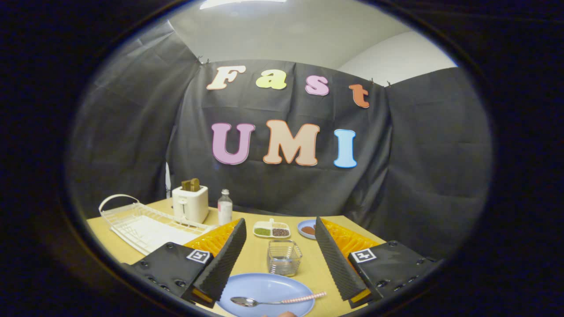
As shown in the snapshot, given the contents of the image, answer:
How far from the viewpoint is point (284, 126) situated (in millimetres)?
955

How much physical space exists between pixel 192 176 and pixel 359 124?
4.356 ft

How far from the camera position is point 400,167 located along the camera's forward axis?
0.830 m

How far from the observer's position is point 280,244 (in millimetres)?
340

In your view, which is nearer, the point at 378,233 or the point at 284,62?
the point at 378,233

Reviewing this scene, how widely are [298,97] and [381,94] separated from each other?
2.767 feet

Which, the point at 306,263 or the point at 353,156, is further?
the point at 353,156

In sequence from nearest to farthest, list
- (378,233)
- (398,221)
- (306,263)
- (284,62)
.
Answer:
(306,263) < (398,221) < (378,233) < (284,62)

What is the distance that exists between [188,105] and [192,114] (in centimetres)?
11.5

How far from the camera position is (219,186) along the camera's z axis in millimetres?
909

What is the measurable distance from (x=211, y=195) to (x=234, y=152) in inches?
15.33

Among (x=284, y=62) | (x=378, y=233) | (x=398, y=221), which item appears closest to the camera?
(x=398, y=221)

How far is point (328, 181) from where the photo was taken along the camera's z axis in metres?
0.968

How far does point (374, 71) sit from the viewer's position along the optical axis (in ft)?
3.657

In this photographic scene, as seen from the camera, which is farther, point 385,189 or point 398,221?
point 385,189

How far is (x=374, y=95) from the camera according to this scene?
3.306 ft

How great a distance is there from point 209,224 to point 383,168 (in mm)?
1240

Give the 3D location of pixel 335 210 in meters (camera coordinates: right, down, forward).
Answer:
(0.356, 0.370, 0.924)

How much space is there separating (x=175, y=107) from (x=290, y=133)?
936 mm

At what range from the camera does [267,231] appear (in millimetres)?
558

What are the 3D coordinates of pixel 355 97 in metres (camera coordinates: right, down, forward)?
(0.608, -0.657, 1.011)

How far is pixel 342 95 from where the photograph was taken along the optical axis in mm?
1009

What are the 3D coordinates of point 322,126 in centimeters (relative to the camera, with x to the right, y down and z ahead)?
(27.2, -31.9, 98.9)
